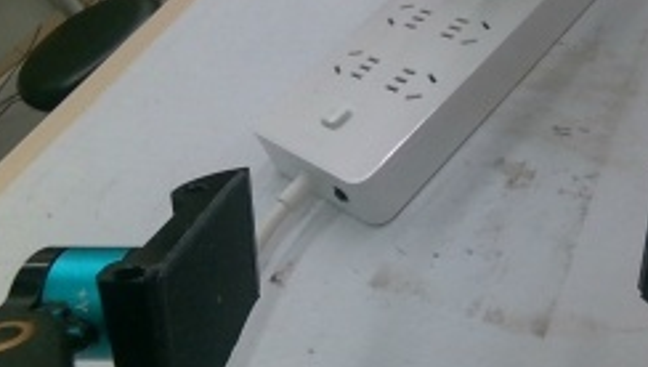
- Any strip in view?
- yes
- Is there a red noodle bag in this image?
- no
